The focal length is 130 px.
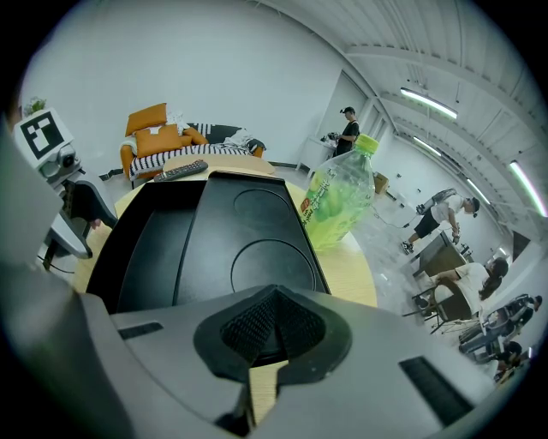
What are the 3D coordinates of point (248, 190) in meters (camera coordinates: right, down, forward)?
(-0.043, -0.048, 0.200)

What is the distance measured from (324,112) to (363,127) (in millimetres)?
1997

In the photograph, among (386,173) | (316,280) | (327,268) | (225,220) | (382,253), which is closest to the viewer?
(316,280)

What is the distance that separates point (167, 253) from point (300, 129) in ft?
9.520

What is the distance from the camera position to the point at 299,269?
0.129m

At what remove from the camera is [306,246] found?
15.3cm

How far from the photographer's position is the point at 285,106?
182.0 centimetres

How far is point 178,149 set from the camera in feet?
3.995

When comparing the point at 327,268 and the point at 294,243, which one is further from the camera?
the point at 327,268

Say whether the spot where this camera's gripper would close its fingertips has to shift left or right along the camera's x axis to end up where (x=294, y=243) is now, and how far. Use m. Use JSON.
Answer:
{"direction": "right", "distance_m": 0.030}

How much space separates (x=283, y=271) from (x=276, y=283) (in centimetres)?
1.5

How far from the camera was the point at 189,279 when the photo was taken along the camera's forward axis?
0.093 metres

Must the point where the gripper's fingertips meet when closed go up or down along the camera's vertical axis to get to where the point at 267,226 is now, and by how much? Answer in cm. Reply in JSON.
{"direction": "up", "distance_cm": 4.6}

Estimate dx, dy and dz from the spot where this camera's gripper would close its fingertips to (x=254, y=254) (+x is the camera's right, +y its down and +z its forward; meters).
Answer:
(-0.015, -0.019, 0.023)

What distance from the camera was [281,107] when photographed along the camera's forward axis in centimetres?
180.6

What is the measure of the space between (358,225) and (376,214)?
1.079 metres

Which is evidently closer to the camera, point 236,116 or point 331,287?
point 331,287

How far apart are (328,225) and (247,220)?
0.389ft

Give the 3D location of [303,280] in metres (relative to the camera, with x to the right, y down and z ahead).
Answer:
(0.027, 0.060, 0.121)

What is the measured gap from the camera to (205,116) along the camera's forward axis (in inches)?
56.51

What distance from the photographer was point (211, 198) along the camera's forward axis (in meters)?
0.165

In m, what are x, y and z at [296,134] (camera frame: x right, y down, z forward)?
(0.416, -1.749, 2.309)

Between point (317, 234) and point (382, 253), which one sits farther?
point (382, 253)

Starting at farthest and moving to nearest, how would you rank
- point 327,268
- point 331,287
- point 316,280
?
1. point 327,268
2. point 331,287
3. point 316,280

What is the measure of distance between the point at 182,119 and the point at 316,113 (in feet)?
7.830

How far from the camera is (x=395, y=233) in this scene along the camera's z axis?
6.929ft

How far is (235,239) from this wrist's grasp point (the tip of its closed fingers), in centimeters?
5.7
